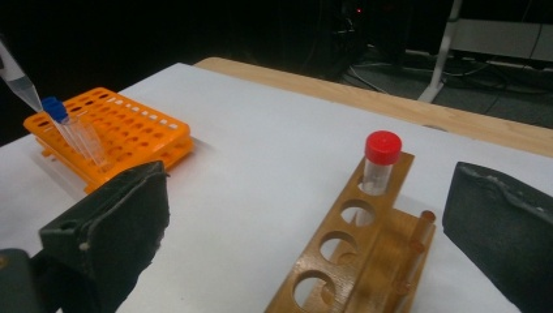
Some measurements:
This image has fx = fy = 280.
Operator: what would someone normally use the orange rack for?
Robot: it's for holding test tubes upright.
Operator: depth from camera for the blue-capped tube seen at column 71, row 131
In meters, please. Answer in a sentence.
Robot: The distance between the lens and the blue-capped tube seen at column 71, row 131 is 0.29 m.
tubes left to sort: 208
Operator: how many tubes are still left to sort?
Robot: 208 tubes
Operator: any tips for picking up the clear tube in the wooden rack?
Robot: grip it gently and lift straight up
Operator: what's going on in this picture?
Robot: a robot gripper is over a white table that has an orange plastic rack and a wooden rack on it, both holding tubes.
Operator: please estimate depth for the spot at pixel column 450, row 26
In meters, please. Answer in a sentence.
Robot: The spot at pixel column 450, row 26 is at a depth of 1.38 m.
